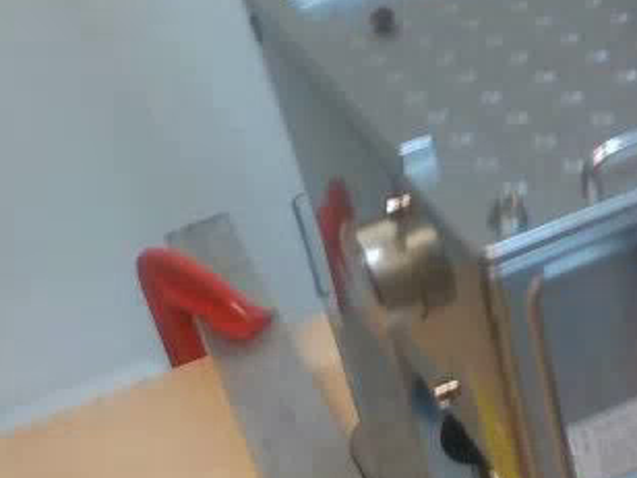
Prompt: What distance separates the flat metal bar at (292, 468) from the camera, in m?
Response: 0.674 metres

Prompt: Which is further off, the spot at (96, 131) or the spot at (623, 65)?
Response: The spot at (96, 131)

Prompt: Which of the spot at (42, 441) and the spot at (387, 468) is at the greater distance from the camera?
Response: The spot at (42, 441)

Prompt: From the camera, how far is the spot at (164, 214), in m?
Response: 0.866 metres

